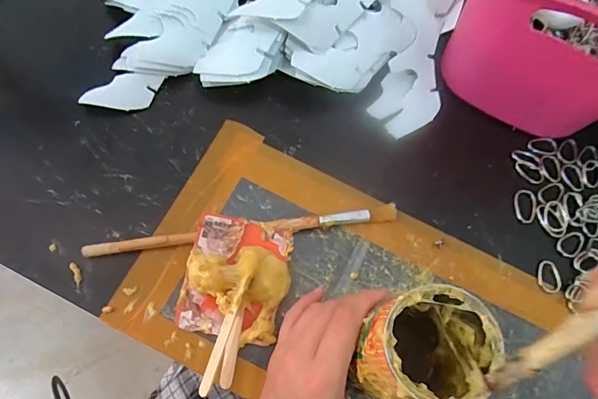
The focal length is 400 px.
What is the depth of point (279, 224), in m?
0.341
